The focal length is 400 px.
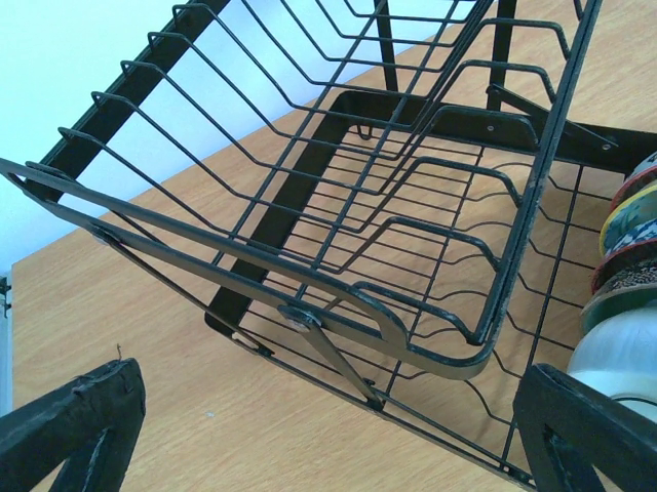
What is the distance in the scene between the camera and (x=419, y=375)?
1.098 feet

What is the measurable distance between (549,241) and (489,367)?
0.13 m

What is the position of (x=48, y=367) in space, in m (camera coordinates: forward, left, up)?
(0.428, 0.298, -0.134)

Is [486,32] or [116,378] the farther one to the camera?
[486,32]

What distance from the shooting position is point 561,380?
0.08 metres

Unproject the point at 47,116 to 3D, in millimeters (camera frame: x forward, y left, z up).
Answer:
(404, 282, 129)

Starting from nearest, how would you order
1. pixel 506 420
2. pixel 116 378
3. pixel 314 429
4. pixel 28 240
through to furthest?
pixel 116 378 < pixel 506 420 < pixel 314 429 < pixel 28 240

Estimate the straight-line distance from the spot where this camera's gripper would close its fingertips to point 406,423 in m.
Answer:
0.23

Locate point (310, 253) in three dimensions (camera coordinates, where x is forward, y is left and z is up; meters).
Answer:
(0.416, 0.015, -0.011)

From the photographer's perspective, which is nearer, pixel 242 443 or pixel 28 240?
pixel 242 443

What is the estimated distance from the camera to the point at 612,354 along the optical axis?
223 mm

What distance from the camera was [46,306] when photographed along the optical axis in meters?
0.47

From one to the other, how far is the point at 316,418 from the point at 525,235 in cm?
28.0

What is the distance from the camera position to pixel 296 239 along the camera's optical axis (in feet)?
1.41

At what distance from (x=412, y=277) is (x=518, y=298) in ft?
0.30

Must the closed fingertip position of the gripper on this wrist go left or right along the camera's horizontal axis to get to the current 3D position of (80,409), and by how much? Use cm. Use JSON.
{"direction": "left", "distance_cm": 4.5}

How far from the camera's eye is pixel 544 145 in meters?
0.12

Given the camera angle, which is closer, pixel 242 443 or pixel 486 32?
pixel 242 443

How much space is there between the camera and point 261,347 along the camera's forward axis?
32.6cm

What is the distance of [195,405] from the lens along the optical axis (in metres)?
0.37

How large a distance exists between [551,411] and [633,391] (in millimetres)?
191

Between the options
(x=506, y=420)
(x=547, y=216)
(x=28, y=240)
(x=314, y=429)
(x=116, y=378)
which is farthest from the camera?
(x=28, y=240)

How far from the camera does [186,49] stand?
9.20 inches

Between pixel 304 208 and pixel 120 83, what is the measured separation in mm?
249

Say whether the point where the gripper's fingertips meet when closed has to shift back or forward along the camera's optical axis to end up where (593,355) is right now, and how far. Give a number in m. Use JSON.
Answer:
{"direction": "forward", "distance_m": 0.138}

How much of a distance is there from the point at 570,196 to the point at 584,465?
1.188 ft

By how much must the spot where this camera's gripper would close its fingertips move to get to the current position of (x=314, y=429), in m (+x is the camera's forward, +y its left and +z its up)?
(0.239, 0.010, -0.123)
